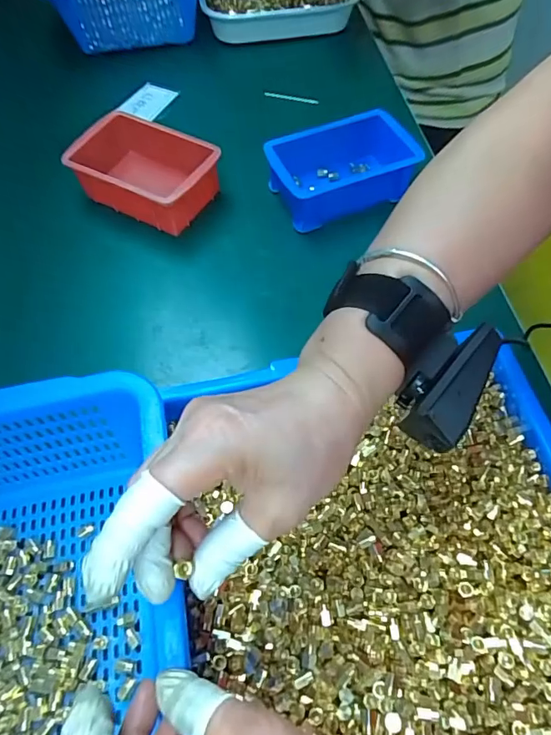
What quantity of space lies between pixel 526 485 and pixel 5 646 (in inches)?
14.51

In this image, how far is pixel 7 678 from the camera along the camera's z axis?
30.1 cm

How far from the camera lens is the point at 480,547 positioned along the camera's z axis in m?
0.311

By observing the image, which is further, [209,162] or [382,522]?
[209,162]

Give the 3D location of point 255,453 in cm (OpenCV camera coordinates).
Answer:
(-0.8, 3.5, 18.9)

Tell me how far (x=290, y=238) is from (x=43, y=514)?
348 millimetres

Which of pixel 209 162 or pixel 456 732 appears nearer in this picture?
pixel 456 732

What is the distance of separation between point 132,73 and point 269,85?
0.718ft

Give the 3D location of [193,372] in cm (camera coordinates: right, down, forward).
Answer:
(-7.4, 0.5, 42.1)

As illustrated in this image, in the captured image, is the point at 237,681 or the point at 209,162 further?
the point at 209,162

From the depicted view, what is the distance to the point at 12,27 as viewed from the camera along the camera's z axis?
69.2cm

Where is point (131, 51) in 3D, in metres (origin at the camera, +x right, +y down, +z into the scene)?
(-0.212, -0.466, 0.690)

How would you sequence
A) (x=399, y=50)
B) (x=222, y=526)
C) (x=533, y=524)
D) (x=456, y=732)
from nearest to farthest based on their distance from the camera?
1. (x=222, y=526)
2. (x=456, y=732)
3. (x=533, y=524)
4. (x=399, y=50)

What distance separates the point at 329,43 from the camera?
714 mm

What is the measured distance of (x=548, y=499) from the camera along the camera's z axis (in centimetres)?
31.9

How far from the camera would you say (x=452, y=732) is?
261 millimetres

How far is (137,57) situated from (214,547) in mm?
754

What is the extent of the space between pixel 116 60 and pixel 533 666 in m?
0.850

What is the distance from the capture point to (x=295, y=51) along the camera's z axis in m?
0.722

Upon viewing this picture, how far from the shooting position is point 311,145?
0.515 m

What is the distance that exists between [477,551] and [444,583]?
0.104 feet

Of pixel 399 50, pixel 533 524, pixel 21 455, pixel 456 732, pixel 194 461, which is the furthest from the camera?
pixel 399 50

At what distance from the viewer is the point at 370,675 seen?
27.5 centimetres
